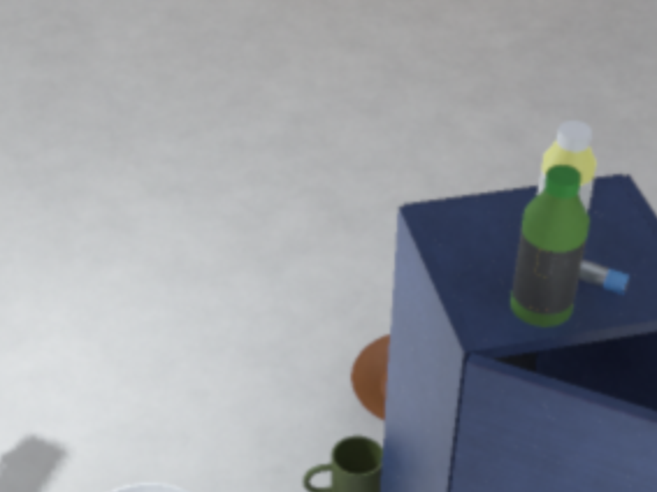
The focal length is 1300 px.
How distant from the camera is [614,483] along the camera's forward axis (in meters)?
1.130

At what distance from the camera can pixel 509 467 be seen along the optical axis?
46.27 inches

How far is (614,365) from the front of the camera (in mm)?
1347

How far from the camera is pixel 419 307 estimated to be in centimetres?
125.7

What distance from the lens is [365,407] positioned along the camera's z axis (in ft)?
5.677
